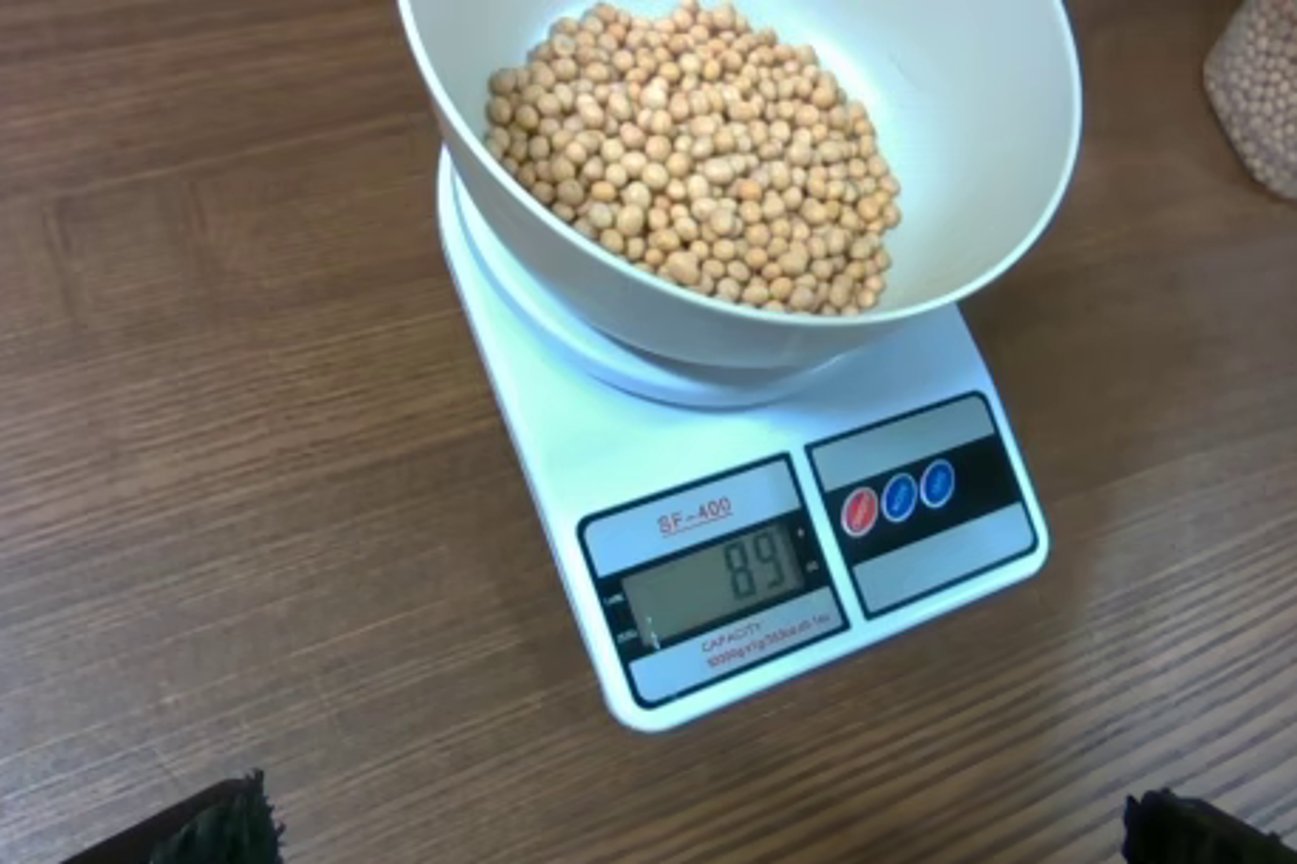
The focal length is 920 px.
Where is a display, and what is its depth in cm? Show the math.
Pixel: (737, 570)
Edge pixels: (635, 614), (794, 554)
Size in pixels = √((794 − 635)² + (614 − 554)²) = 170 px
True size ≈ 4.9 cm
Distance = focal length × true size ÷ size in pixels = 920 × 4.9 ÷ 170 = 26.5 cm
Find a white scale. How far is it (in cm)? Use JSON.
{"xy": [788, 511], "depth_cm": 26.8}
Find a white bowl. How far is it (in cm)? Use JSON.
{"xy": [958, 69], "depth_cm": 26.3}
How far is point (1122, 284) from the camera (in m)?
0.351
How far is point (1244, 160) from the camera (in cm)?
38.2
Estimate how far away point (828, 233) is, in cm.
26.9
